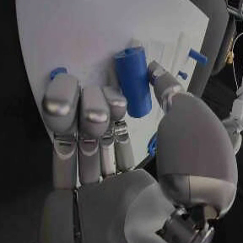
[request] What's the camera depth reading for the spot at pixel (141,9)? Answer in meters. Leave out the unit.
[reply] 0.099
[request] Looking at this photo, what's the depth of the blue cylinder at (132,81)? Answer in meters. Leave out the unit.
[reply] 0.116
[request] how far is the blue cylinder at (132,81) from the spot at pixel (125,45) in real life
Answer in meters. Leave out the unit.
[reply] 0.035
[request] How distant is the spot at pixel (219,88) from the spot at pixel (87,51)? Answer in meters. Leave out the unit.
[reply] 2.434
[request] What's the distance from my viewpoint to the spot at pixel (87,51)? Answer in meters. Leave out the unit.
[reply] 0.096
[request] How far off is the spot at pixel (188,76) from whoever took this picture? Answer in meters. Leave out the unit.
[reply] 0.274
[request] depth from camera for the spot at pixel (157,41)
Answer in meters. Leave out the unit.
[reply] 0.137
